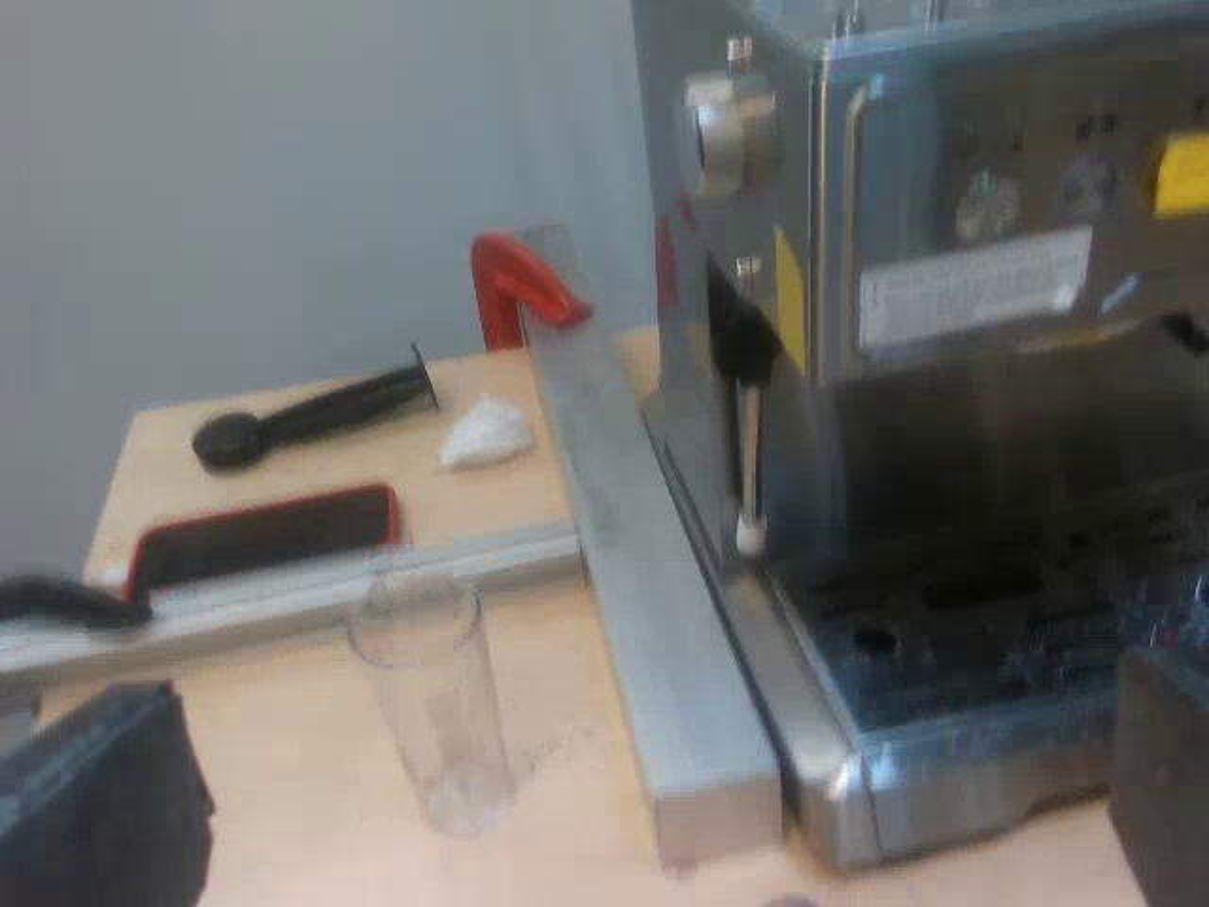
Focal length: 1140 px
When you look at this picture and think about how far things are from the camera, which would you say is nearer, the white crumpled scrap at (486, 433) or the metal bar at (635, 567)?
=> the metal bar
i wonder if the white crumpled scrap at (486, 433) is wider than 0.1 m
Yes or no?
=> no
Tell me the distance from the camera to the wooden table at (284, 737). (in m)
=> 0.556 m
